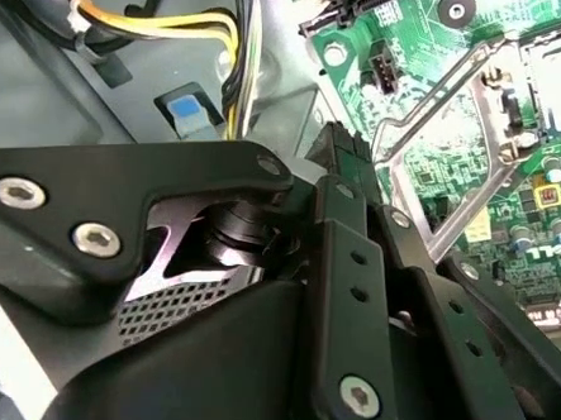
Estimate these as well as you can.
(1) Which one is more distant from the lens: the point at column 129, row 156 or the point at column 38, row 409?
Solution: the point at column 129, row 156
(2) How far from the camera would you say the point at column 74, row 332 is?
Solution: 0.075 metres
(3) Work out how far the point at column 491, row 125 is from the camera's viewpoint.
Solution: 0.188 metres
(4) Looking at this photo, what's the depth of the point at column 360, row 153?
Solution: 0.158 metres
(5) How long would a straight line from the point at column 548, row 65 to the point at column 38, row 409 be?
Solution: 0.172 metres
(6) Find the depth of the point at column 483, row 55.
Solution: 0.171 metres
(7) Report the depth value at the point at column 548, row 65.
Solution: 0.164 metres
